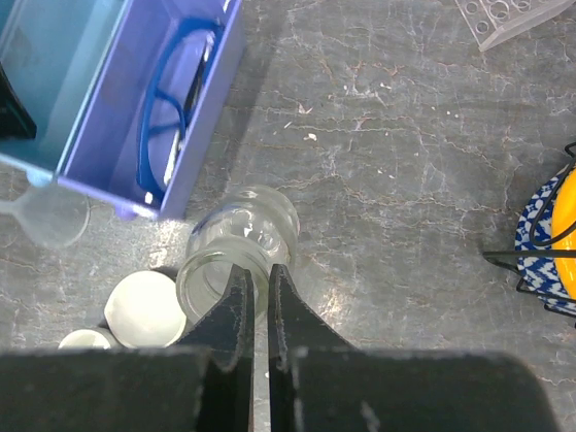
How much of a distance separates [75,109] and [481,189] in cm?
35.3

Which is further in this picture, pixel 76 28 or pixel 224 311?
pixel 76 28

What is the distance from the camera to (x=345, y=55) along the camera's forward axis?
35.0 centimetres

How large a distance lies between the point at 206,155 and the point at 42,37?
0.16 metres

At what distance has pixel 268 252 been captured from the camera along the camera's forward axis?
6.02 inches

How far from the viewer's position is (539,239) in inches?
11.32

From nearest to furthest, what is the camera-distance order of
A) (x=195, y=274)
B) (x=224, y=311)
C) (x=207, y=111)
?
(x=224, y=311) < (x=195, y=274) < (x=207, y=111)

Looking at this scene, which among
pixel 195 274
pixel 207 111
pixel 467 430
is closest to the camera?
pixel 467 430

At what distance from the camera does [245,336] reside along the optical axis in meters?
0.08

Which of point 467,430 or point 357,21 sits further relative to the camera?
point 357,21

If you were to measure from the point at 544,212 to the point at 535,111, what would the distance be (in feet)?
0.36

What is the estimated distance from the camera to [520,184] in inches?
13.54

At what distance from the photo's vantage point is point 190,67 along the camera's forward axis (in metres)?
0.34

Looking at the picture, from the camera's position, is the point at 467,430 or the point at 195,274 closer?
the point at 467,430

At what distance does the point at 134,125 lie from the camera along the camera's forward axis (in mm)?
337

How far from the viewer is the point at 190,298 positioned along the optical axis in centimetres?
14.0

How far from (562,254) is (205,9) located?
29.3 cm

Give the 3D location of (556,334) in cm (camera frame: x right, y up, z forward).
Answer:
(22.0, -9.7, 33.7)

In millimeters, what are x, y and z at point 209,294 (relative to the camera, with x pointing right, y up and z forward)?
(-28, -28, 141)

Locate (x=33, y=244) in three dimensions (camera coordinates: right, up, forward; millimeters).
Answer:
(-222, -25, 340)

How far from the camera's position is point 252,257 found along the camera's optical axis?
0.14m

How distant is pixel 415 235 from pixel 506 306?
0.309 ft

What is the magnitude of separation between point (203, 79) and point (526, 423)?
1.133 ft
